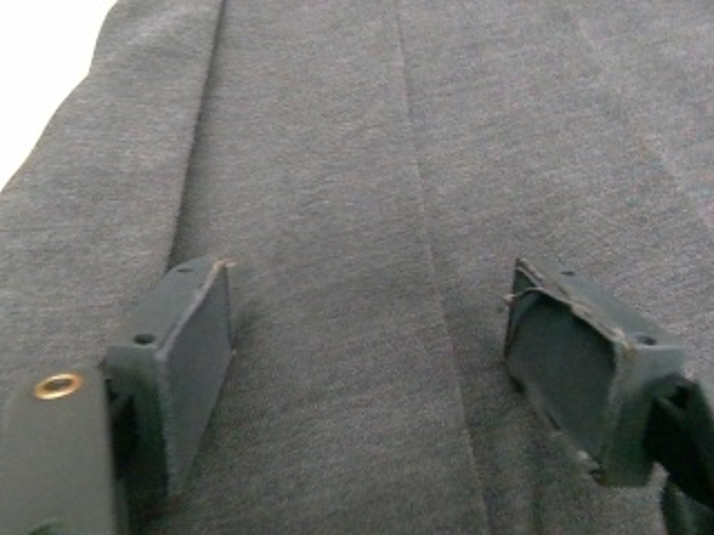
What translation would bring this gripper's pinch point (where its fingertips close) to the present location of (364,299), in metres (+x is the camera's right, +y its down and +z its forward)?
(-0.002, 0.006, 0.002)

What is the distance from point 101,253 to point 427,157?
0.09 m

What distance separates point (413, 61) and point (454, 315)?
9.1 centimetres

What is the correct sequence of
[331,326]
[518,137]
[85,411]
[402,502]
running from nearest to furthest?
[85,411] < [402,502] < [331,326] < [518,137]

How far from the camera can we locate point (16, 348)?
78 mm

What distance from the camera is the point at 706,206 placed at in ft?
0.43

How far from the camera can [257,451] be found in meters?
0.08

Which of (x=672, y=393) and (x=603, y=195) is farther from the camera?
(x=603, y=195)

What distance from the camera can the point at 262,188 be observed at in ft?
0.42

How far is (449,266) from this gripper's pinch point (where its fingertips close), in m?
0.02

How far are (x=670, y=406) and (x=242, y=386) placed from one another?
0.220 ft

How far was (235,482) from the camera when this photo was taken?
0.08 m

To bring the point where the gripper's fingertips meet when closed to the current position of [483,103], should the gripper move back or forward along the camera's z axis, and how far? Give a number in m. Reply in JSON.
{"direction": "forward", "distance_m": 0.034}

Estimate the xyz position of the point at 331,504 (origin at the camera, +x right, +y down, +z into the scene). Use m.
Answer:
(-0.004, 0.039, 0.079)

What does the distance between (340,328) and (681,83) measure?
13.2 centimetres

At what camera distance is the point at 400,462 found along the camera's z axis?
8.7 centimetres

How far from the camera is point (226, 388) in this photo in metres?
0.09

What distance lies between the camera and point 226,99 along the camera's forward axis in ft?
0.47

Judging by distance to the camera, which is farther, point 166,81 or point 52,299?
point 166,81

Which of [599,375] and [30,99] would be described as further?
[30,99]

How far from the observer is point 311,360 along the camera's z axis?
102 millimetres

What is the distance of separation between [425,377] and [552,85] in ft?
0.33

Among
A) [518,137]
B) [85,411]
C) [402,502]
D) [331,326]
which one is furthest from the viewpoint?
[518,137]

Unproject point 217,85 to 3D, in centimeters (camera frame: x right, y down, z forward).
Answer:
(-4.2, -5.5, 14.4)

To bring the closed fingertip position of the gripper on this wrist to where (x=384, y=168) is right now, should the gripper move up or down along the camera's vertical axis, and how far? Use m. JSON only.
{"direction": "up", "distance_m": 0.029}

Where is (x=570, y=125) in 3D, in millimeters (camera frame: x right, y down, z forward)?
(61, -41, 142)

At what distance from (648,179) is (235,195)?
11.0cm
